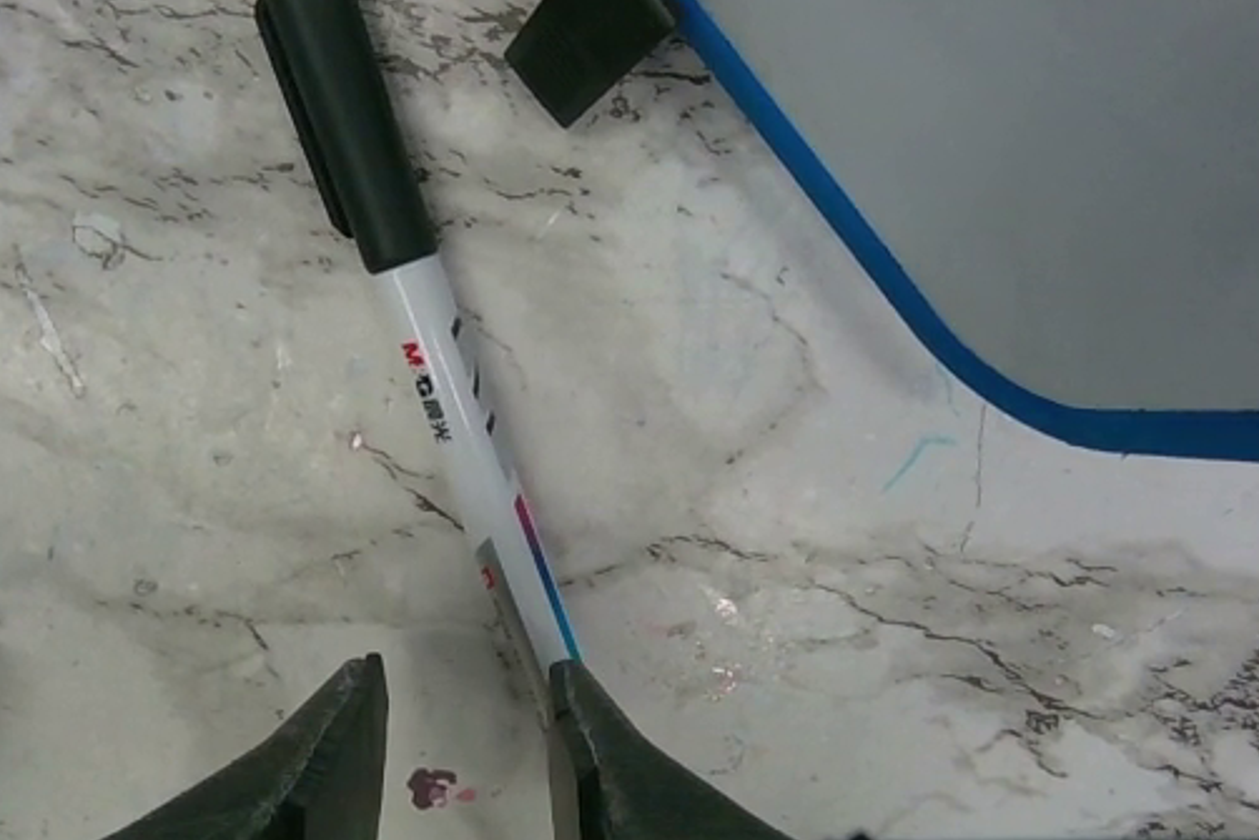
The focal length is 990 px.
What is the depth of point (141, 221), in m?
0.15
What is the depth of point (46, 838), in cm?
18.6
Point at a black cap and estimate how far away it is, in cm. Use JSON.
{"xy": [307, 11], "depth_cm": 12.6}
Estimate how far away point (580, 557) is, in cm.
15.9
